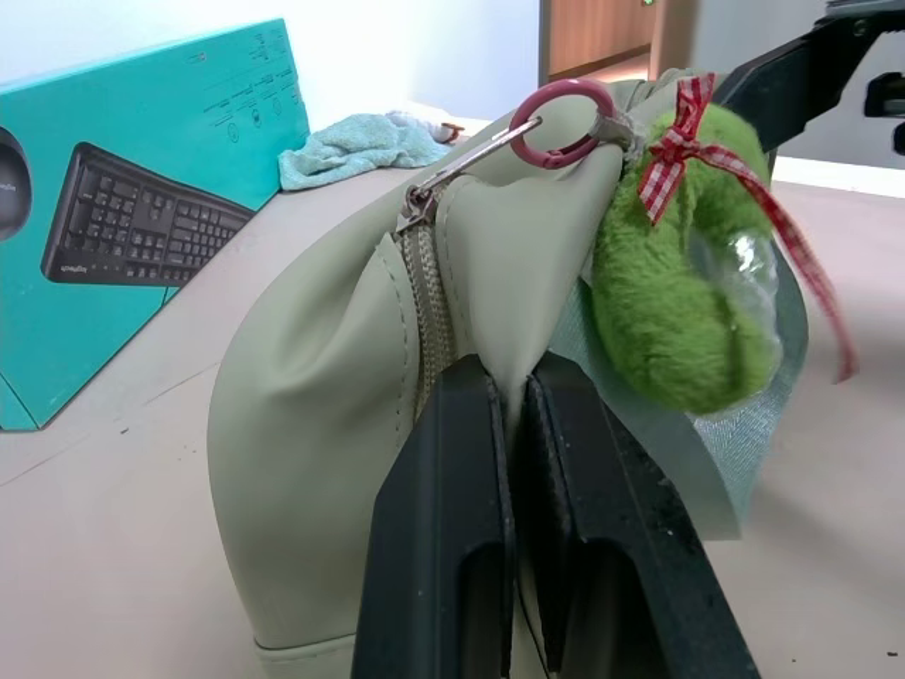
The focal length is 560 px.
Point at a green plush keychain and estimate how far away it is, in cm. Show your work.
Pixel: (689, 343)
Opposite edges: (640, 158), (754, 393)
Size in pixels = √((754 − 640)² + (393 − 158)²) = 261 px
Physical size ≈ 4.6 cm
Distance from the camera = focal length × physical size ÷ size in pixels = 560 × 4.6 ÷ 261 = 9.9 cm
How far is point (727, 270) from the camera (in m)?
0.100
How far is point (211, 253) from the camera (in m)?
0.458
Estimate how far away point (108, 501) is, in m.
0.251
